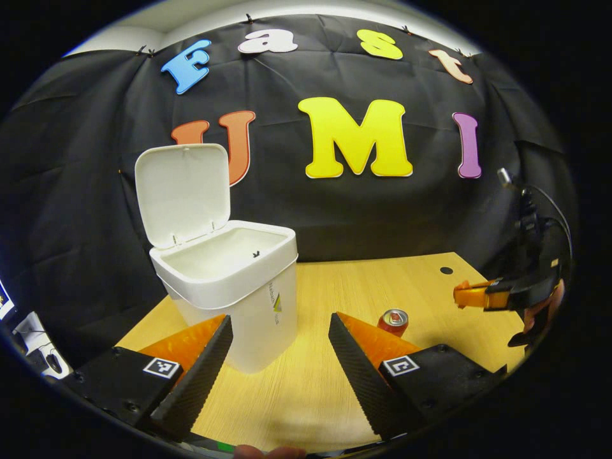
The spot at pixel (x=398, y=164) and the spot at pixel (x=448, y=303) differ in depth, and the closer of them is the spot at pixel (x=448, y=303).
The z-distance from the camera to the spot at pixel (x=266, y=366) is 12.6 in.
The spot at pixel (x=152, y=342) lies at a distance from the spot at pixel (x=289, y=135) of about 30.9 in.
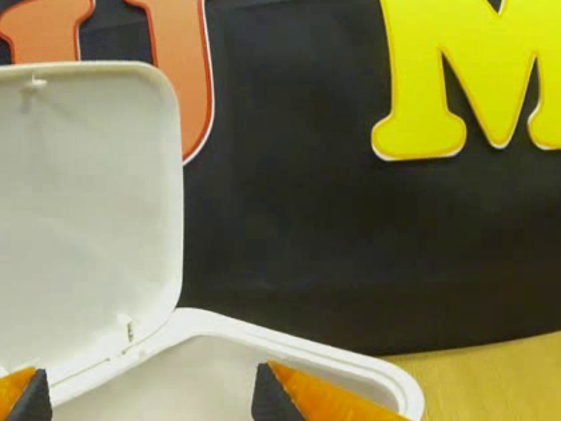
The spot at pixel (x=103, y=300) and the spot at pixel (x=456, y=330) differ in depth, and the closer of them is the spot at pixel (x=103, y=300).
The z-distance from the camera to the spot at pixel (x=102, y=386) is 8.7 in.
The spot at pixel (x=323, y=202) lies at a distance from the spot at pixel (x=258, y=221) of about 3.2 in.
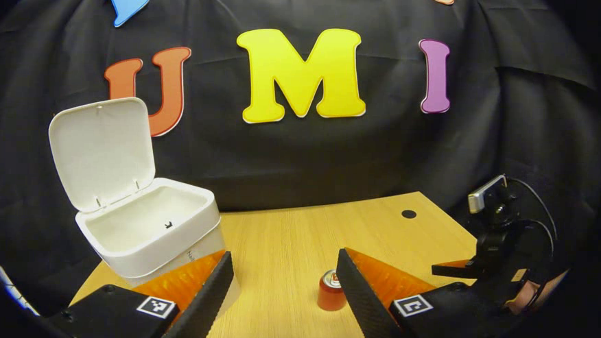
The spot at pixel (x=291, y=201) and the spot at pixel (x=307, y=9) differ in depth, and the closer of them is the spot at pixel (x=307, y=9).
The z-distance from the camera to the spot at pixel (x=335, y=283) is 12.9 in.
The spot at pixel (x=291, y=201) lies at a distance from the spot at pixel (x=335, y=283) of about 16.8 in.
